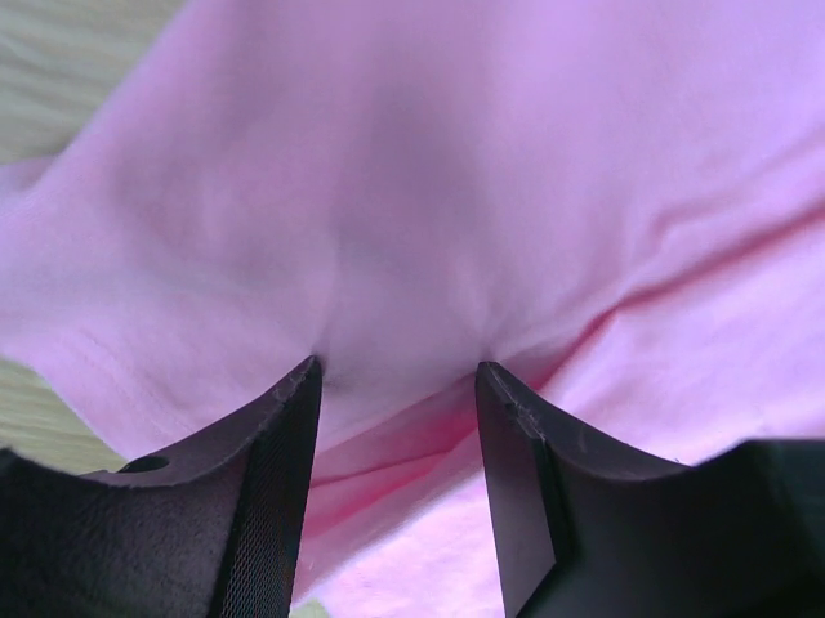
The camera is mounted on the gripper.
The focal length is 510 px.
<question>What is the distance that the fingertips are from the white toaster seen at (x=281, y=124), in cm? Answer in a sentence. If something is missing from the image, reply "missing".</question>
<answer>missing</answer>
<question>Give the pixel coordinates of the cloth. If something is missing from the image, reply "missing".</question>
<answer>(x=516, y=168)</answer>
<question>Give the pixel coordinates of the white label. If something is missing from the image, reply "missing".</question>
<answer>missing</answer>
